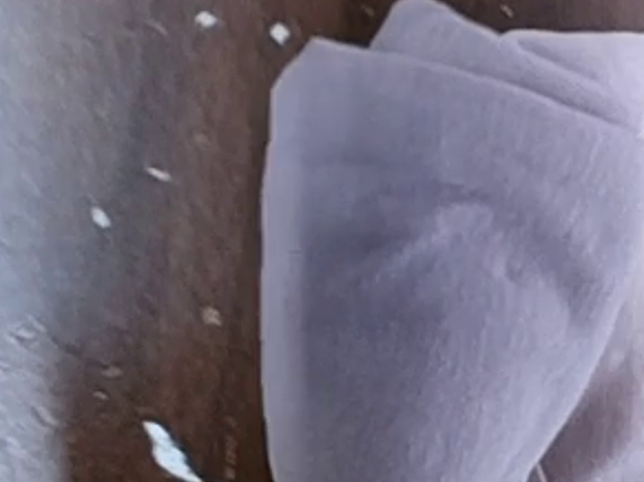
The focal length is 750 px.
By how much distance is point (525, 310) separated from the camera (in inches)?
3.23

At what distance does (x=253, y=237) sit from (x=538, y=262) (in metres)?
0.04

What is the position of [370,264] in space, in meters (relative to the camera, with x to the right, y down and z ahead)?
(0.005, 0.003, 0.083)

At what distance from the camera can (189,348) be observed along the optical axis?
10.3 cm

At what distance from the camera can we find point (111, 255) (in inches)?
3.90

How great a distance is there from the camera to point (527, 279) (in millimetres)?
82

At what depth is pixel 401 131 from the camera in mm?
85

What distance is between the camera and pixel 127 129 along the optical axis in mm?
97

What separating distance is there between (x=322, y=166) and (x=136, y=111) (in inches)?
1.10

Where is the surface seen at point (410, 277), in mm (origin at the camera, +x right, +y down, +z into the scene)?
(10, 4, 82)

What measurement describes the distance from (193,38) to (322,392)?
0.05m

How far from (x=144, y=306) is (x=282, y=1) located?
0.149 feet

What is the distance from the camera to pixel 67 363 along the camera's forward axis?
10.0 cm

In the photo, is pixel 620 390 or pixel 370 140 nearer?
pixel 370 140

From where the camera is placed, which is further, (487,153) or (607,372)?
(607,372)

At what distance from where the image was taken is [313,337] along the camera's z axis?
0.08 m

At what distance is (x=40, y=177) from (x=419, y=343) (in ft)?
0.17

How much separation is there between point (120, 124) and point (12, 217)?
19 millimetres

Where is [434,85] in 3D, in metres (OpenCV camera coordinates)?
(0.013, -0.018, 0.085)

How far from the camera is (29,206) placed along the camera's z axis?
0.10 meters
